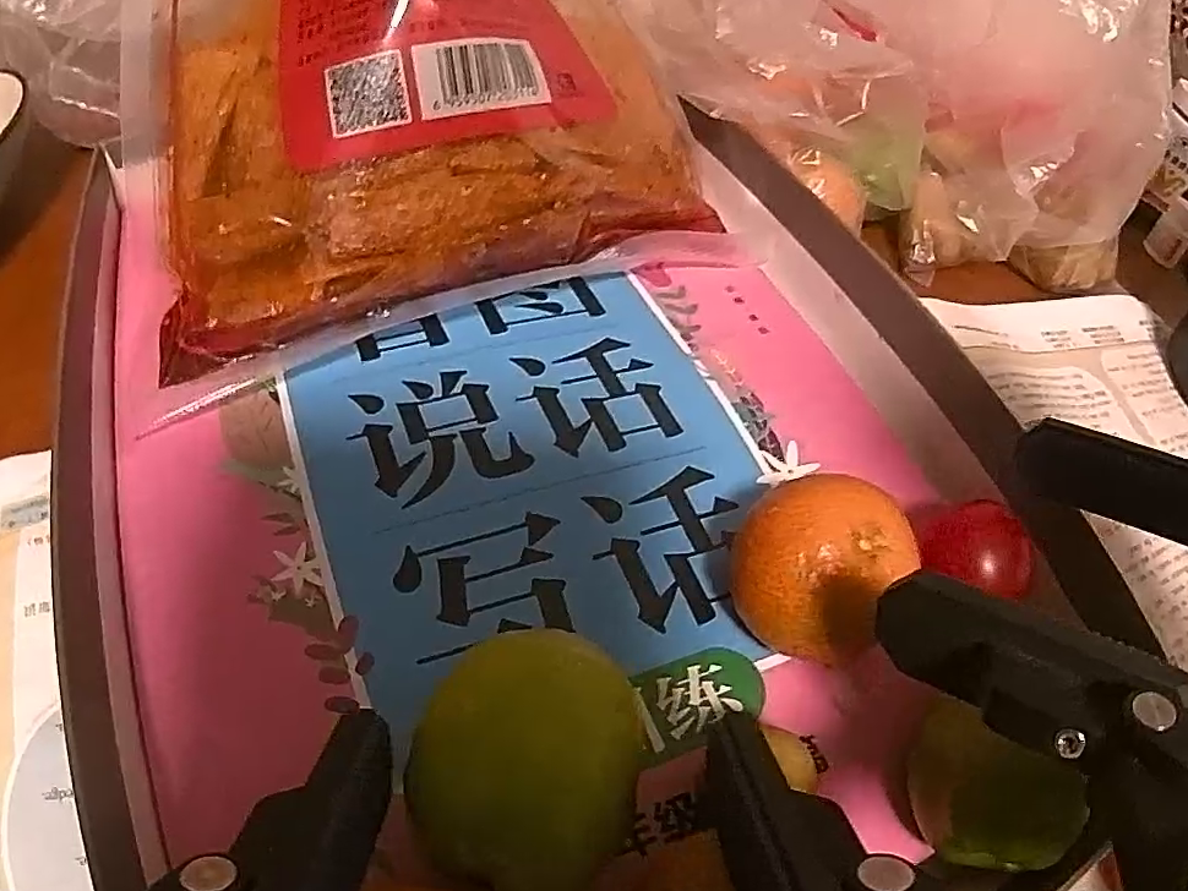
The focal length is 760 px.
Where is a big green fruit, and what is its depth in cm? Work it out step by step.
Pixel: (526, 754)
Edge pixels: (425, 710), (632, 813)
Size in the image = sqrt((632 - 425)**2 + (813 - 710)**2) = 231 px
Actual size ~ 3.6 cm
Distance = focal length * actual size / size in the image = 760 * 3.6 / 231 = 11.8 cm
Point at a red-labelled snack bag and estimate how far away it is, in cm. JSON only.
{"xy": [410, 102], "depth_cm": 16.8}
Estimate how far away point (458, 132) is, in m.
0.177
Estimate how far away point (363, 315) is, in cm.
19.9
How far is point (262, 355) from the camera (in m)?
0.192
